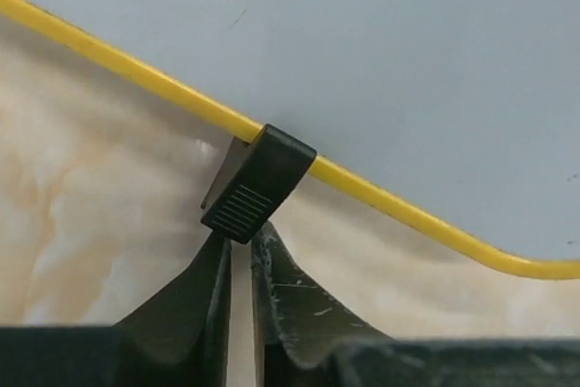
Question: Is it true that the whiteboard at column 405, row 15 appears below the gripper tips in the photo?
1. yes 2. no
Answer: 2

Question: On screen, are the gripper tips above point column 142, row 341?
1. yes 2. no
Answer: 1

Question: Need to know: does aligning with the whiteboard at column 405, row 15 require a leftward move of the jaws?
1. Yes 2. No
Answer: 2

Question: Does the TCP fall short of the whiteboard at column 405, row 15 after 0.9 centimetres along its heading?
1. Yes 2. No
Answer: 1

